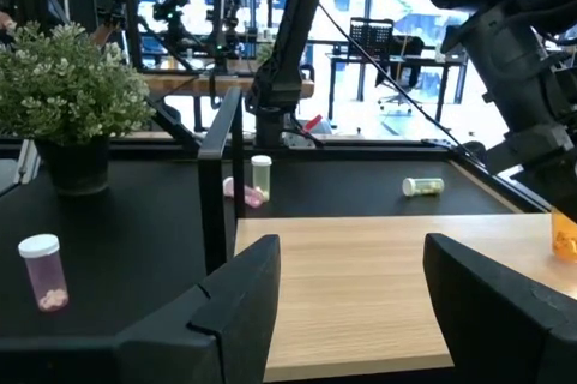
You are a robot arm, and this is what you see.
Query: Can you tell me the distance from the gripper's fingers to the amber bottle at pixel (576, 244) (inches)? Leave out the unit.
Result: 12.9
